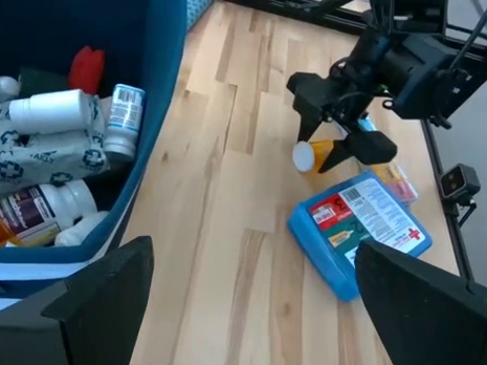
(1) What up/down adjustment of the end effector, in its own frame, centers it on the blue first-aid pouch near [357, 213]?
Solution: Move the gripper 5.0 inches down.
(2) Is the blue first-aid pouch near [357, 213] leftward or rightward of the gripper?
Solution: The blue first-aid pouch near [357, 213]? right.
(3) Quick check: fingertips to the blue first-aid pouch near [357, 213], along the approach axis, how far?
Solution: Estimated 12.7 inches.
